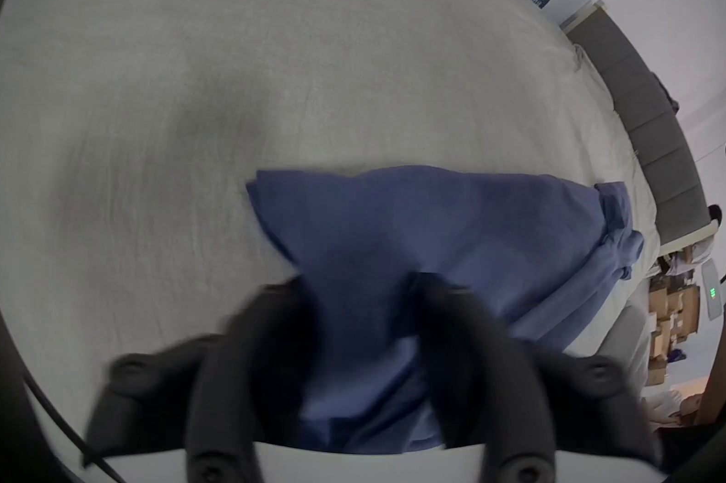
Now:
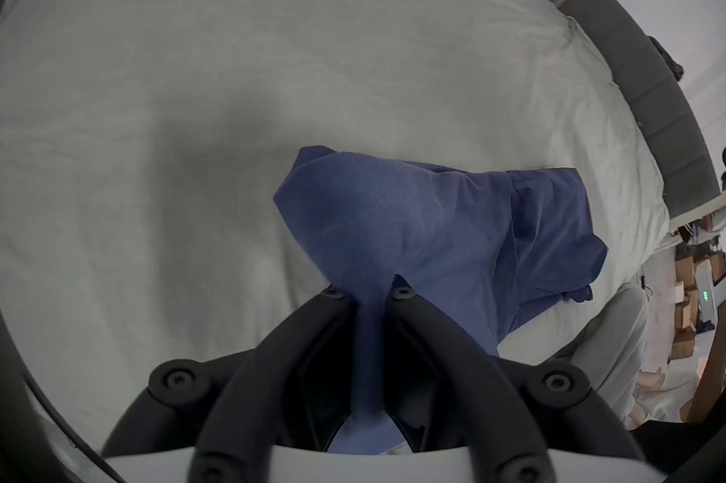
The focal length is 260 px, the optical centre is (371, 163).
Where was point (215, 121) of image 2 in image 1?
[250, 44]
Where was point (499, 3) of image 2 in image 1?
[523, 18]
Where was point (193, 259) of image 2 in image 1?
[187, 237]
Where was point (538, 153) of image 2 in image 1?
[569, 162]
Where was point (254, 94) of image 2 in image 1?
[304, 26]
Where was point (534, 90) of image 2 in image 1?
[560, 102]
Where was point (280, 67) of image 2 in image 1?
[336, 9]
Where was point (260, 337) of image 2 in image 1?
hidden
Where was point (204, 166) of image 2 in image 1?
[226, 95]
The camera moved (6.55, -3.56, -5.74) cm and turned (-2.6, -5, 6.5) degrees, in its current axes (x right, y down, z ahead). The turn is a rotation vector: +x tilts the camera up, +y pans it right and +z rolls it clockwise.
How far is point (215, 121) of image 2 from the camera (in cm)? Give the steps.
Same point in image 1: (250, 44)
Lens distortion: too large to triangulate
Depth: about 19.9 cm
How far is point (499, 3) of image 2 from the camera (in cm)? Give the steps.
Same point in image 1: (523, 18)
Lens distortion: too large to triangulate
Depth: about 56.4 cm
